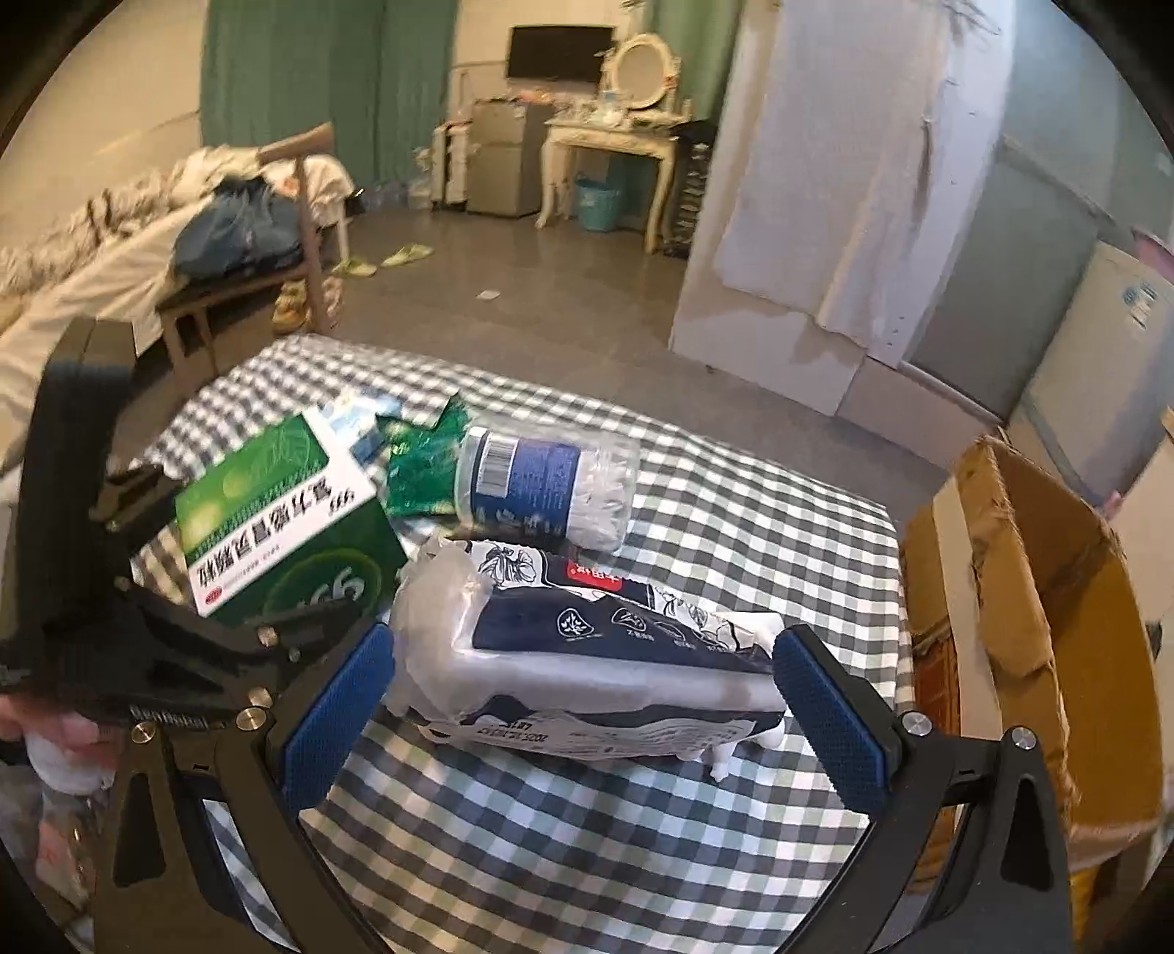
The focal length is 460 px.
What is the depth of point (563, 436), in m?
0.23
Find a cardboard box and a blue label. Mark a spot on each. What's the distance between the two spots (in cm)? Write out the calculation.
Cardboard box: at (283, 525), depth ≈ 13.6 cm
Blue label: at (523, 481), depth ≈ 21.5 cm
Offset in the image plane ≈ 8.0 cm
Depth offset = 21.5 - 13.6 = 7.9 cm
Straight-line distance = sqrt(offset in the image plane^2 + depth offset^2) = sqrt(8.0^2 + 7.9^2) = 11.2 cm
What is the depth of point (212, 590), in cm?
11.5
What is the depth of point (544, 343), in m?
1.41
